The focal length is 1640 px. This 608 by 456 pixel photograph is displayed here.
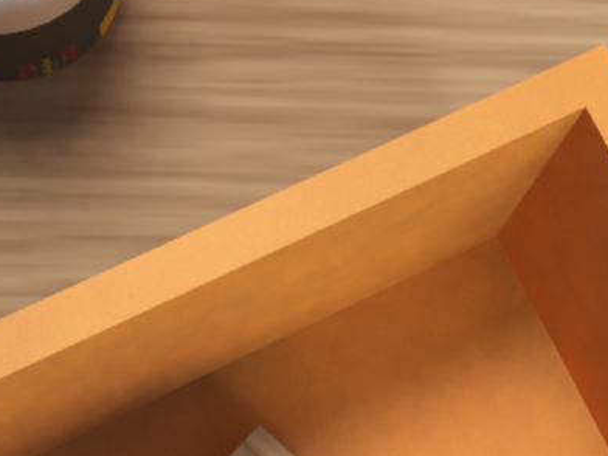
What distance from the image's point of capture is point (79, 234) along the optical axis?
0.466 metres

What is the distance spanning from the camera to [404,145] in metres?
0.352

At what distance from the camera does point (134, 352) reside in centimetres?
37.6

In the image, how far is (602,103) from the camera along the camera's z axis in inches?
14.05

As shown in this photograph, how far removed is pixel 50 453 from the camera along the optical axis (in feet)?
1.468

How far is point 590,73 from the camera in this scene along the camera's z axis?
358mm

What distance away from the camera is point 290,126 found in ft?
1.566
